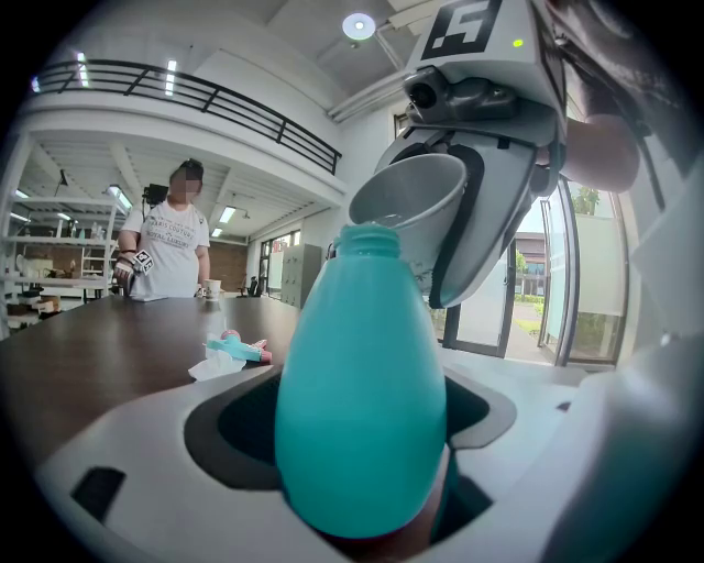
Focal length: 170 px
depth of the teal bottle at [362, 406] From where the picture was taken, the teal bottle at [362, 406] is about 50 millimetres away.
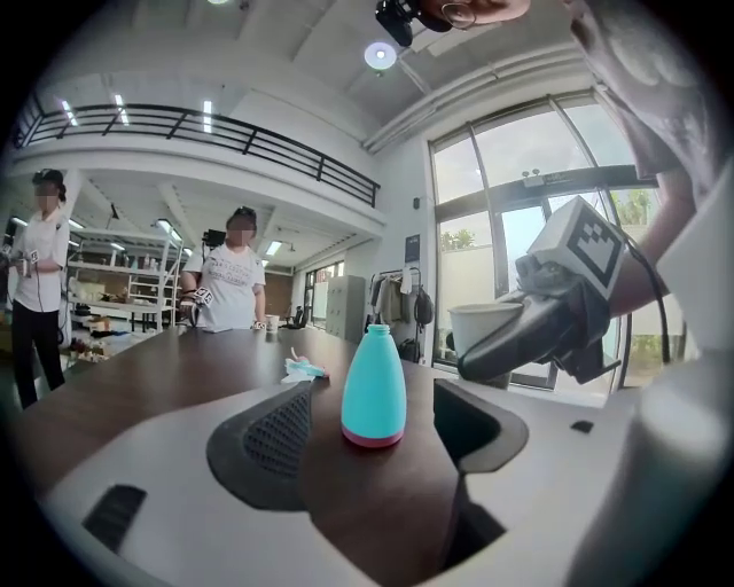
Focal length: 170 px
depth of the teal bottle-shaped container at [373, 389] From where the picture was taken, the teal bottle-shaped container at [373, 389] is about 171 millimetres away.
